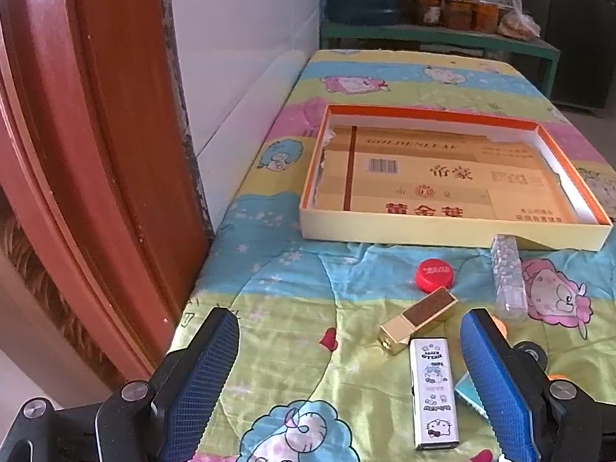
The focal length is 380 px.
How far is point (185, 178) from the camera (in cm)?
27.8
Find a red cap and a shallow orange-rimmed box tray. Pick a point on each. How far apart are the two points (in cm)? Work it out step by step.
Red cap: at (432, 276), depth: about 29.1 cm
Shallow orange-rimmed box tray: at (391, 176), depth: about 40.6 cm
Offset across the image: about 9.1 cm
Depth offset = 40.6 - 29.1 = 11.5 cm
Straight-line distance = sqrt(offset across the image^2 + depth offset^2) = sqrt(9.1^2 + 11.5^2) = 14.7 cm
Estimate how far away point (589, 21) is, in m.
1.732
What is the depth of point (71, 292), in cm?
26.5
